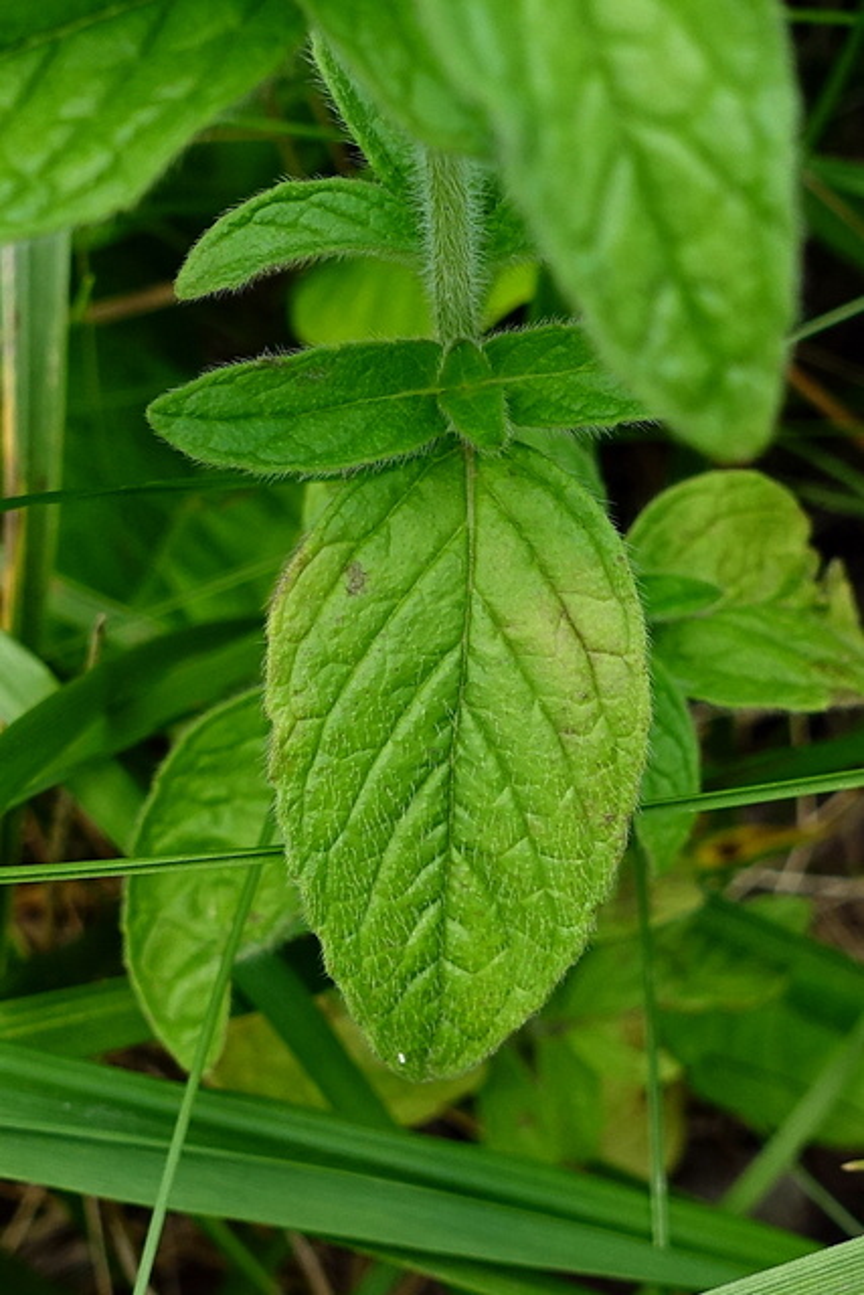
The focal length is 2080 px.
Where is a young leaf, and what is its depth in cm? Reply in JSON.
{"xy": [456, 743], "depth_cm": 13.9}
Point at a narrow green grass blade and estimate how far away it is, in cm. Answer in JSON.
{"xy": [195, 1075], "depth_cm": 15.5}
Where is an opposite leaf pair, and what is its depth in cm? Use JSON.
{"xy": [387, 401], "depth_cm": 14.2}
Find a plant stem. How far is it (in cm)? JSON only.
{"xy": [452, 243], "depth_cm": 13.8}
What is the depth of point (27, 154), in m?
0.116
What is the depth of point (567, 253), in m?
0.097
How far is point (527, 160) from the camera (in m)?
0.096
